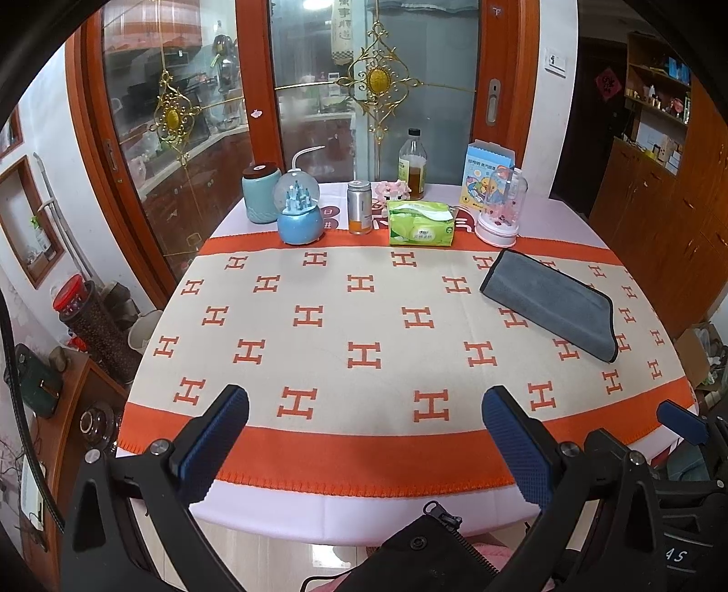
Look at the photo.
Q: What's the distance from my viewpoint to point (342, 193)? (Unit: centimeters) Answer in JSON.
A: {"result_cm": 75.9}
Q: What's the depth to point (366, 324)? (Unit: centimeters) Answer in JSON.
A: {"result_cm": 43.4}
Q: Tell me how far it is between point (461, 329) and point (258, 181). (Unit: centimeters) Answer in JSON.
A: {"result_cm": 53.4}
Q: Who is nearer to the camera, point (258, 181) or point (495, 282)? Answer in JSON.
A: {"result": "point (495, 282)"}
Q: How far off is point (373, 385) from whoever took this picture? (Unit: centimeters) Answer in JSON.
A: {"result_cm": 36.3}
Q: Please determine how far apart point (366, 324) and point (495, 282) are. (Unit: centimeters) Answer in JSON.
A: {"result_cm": 23.5}
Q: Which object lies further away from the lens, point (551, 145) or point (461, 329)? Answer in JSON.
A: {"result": "point (551, 145)"}
